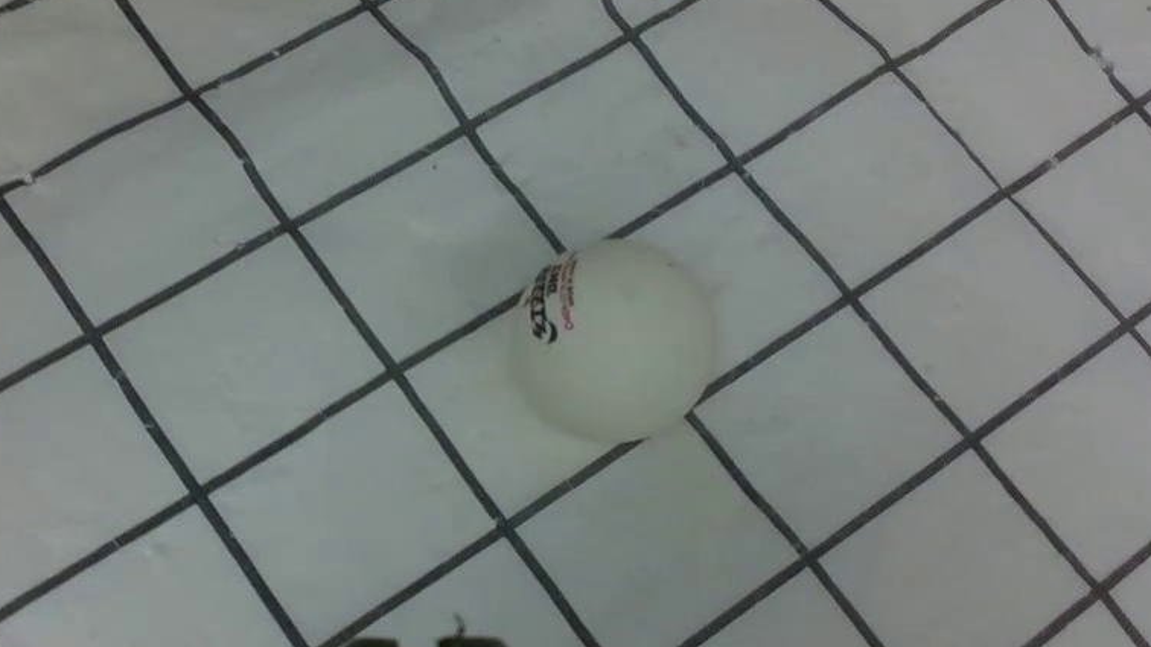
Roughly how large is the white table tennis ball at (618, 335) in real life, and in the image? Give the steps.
True size ≈ 3.9 cm
Edges: (553, 423), (673, 262)
Size in the image = √((673 − 553)² + (423 − 262)²) = 201 px
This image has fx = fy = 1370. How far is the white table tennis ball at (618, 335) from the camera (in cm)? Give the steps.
Distance from the camera = focal length × true size / size in the image = 1370 × 3.9 / 201 = 26.6 cm
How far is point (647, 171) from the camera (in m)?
0.312
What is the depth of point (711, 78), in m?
0.323
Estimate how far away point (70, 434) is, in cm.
27.4
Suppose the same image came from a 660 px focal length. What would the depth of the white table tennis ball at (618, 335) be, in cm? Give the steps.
Distance from the camera = focal length × true size / size in the image = 660 × 3.9 / 201 = 12.8 cm
